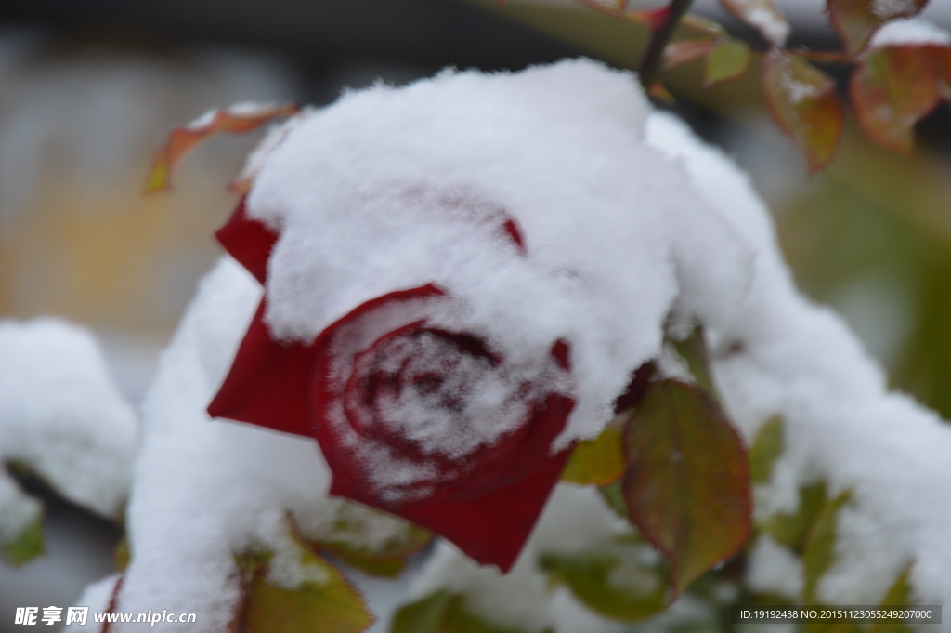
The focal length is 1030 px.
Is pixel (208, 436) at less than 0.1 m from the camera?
Nope.
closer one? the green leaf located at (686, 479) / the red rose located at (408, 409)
red rose
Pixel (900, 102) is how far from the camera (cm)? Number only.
30.3
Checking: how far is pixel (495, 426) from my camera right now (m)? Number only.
0.207
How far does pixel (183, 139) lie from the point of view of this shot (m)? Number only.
0.325
